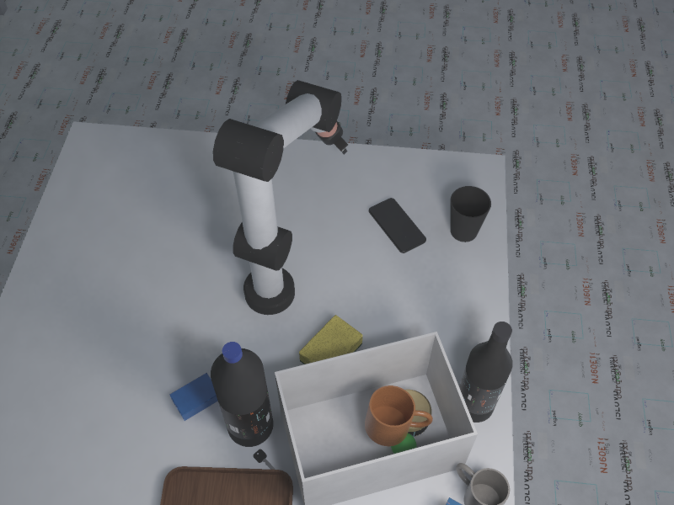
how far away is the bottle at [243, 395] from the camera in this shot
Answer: 1.22 m
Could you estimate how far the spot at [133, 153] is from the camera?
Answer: 1.83 m
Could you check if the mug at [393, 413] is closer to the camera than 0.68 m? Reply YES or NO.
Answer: NO
